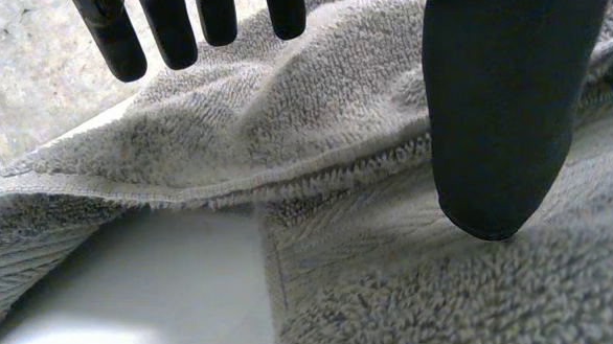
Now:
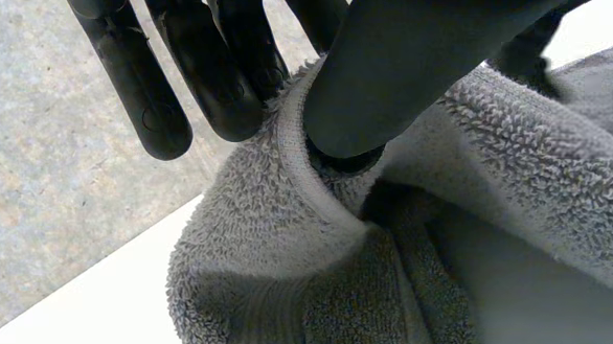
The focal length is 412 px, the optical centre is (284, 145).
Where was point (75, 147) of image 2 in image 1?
out of view
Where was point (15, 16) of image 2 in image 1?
out of view
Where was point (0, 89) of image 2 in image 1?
out of view
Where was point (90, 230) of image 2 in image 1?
out of view
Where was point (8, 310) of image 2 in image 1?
out of view
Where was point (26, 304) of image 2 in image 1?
out of view
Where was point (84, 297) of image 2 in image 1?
out of view
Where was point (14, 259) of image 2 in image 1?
out of view
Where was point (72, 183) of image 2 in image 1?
out of view
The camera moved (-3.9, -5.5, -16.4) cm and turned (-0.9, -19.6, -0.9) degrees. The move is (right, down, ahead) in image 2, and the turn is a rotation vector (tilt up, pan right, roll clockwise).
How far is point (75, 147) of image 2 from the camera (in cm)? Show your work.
Same point in image 1: out of view, so can't triangulate
Depth by eye ≈ 68.3 cm
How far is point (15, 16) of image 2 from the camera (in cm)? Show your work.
Same point in image 1: out of view, so can't triangulate
Depth by eye ≈ 64.2 cm
